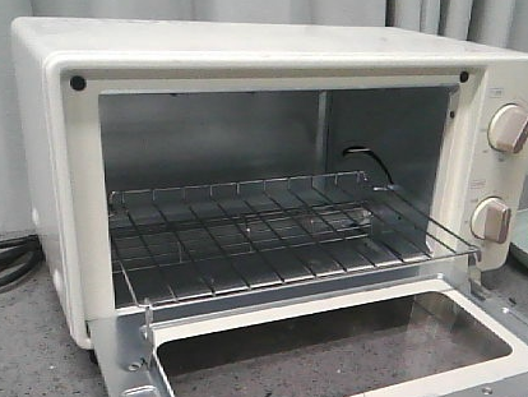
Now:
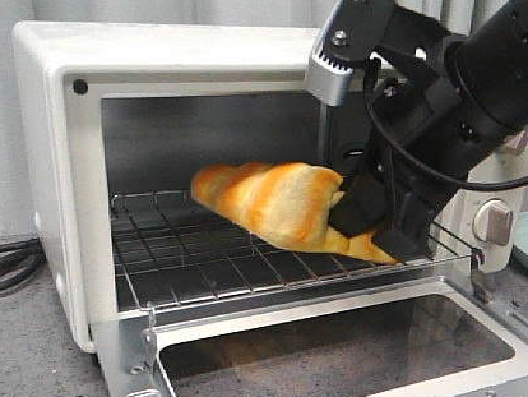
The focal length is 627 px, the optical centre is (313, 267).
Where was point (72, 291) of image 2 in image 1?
[69, 288]
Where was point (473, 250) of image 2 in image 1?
[471, 248]
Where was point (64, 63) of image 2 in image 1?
[62, 58]
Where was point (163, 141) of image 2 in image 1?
[162, 137]
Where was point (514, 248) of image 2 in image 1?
[512, 245]
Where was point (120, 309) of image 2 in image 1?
[118, 305]
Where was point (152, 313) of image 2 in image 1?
[149, 309]
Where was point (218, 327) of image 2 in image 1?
[215, 324]
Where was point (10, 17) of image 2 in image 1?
[9, 15]
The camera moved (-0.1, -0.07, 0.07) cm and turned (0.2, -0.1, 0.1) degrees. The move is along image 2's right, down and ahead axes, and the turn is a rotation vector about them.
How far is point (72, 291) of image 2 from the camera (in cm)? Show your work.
In image 1: (69, 288)
Lens distortion: small
Corrected for the turn = (69, 288) rotated by (-0.2, 0.1, -0.1) degrees = (70, 291)
Disparity in x = 70 - 72 = -2 px, too small to triangulate
Depth by eye: about 38.0 cm
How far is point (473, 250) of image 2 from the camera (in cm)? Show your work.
In image 1: (471, 248)
Lens distortion: small
Corrected for the turn = (471, 248) rotated by (-0.2, 0.1, -0.1) degrees = (472, 250)
Disparity in x = 472 - 473 = -1 px, too small to triangulate
Depth by eye: about 50.9 cm
